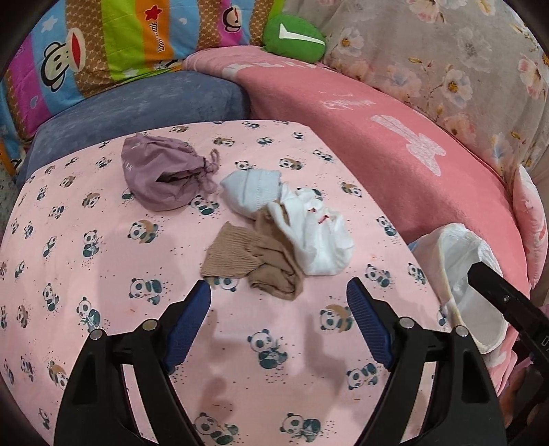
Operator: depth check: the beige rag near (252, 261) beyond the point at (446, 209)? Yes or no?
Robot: no
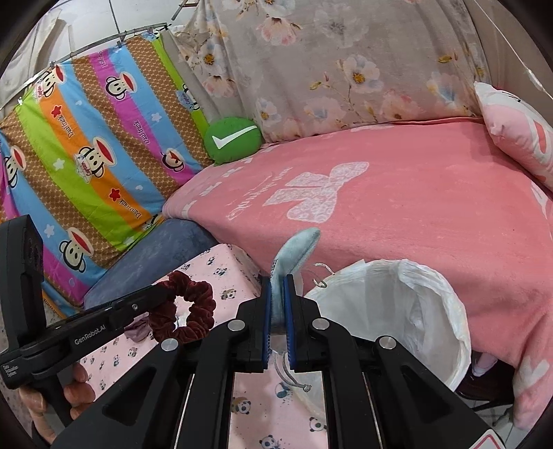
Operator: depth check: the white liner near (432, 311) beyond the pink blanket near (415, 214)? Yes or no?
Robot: no
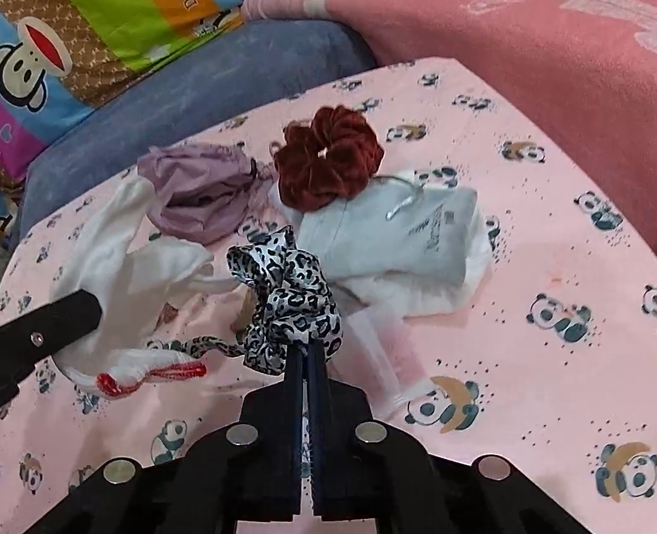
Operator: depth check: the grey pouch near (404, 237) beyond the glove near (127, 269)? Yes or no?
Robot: yes
